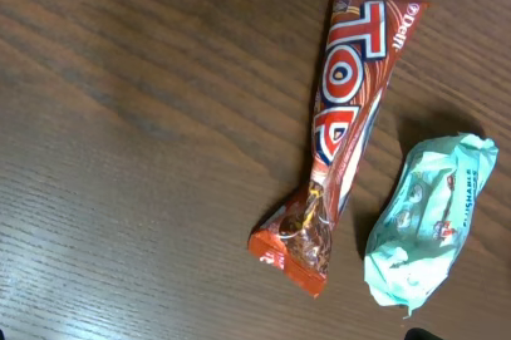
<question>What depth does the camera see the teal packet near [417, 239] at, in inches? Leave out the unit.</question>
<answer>9.6</answer>
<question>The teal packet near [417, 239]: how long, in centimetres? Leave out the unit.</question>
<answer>11.3</answer>
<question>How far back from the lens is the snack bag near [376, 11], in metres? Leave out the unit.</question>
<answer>0.214</answer>
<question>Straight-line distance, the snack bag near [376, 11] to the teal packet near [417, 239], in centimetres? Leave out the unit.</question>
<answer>13.1</answer>
